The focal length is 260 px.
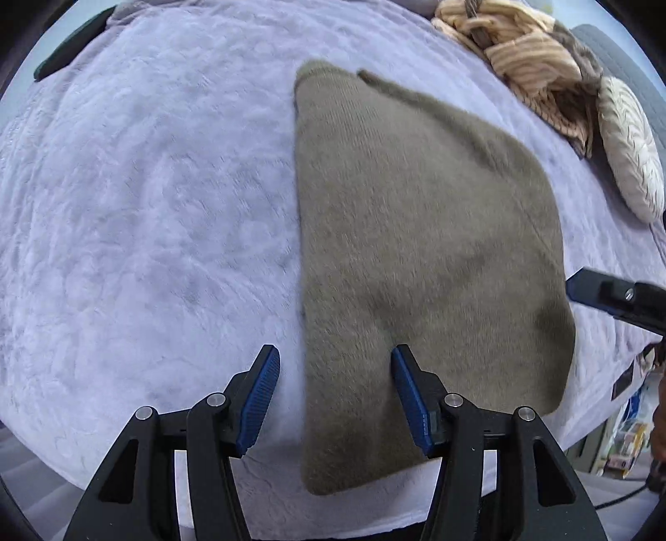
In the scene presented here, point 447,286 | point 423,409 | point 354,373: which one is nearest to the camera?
point 423,409

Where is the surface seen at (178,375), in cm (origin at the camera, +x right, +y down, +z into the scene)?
(-9.0, 5.4, 11.9)

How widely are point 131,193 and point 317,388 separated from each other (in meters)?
0.181

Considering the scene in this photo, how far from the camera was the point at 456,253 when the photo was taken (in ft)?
0.476

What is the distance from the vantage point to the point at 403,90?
0.583 feet

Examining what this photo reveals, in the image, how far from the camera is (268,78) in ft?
0.575

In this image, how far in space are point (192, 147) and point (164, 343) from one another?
0.138 metres

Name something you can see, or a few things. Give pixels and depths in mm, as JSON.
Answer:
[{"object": "lilac blanket", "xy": [146, 208], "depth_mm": 134}, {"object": "folded olive-brown garment", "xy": [421, 266], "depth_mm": 137}]

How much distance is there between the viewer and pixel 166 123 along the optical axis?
14.7cm

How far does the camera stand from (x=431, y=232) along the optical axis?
0.143 meters

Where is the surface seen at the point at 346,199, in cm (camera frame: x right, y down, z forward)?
(0.6, -4.6, 13.8)

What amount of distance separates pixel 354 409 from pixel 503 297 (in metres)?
0.126

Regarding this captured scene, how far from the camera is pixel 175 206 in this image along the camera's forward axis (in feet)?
0.458

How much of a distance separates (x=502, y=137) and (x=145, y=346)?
0.341 m

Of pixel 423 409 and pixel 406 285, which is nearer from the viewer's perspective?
pixel 423 409

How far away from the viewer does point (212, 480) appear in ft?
0.135

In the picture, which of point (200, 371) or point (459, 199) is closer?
point (200, 371)

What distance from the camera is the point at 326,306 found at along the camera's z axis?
0.124 meters
